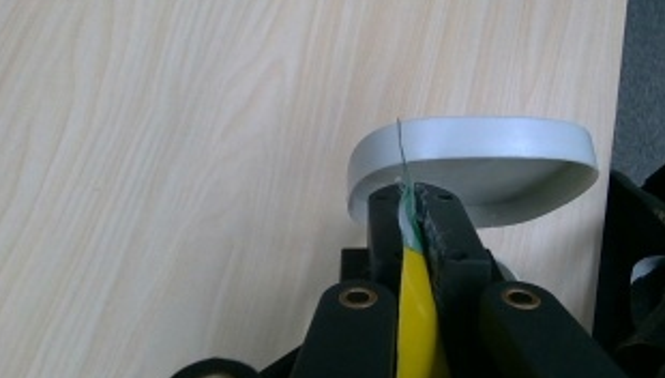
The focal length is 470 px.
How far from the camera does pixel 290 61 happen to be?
0.321 meters

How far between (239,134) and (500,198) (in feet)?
0.613

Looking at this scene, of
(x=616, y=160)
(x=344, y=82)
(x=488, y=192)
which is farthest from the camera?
(x=616, y=160)

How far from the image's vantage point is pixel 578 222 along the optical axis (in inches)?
11.67

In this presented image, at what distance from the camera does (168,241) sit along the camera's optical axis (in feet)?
0.950

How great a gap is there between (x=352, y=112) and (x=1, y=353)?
0.248 m

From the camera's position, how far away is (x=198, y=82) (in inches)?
12.46

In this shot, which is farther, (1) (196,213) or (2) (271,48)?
(2) (271,48)

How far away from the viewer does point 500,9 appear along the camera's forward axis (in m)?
0.335

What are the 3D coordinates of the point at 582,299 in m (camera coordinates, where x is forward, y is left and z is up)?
(0.283, -0.159, -0.070)

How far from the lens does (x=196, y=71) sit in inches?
12.53

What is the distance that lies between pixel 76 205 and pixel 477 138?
0.863 feet

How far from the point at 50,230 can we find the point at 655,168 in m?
1.167

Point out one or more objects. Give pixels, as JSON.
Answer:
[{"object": "grey bowl", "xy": [470, 166]}]

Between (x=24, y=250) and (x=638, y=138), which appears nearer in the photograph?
(x=24, y=250)

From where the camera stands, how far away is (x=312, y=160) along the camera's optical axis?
11.95 inches

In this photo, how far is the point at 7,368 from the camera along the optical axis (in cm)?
27.1

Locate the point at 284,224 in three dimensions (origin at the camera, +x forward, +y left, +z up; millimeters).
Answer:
(293, 29, -22)
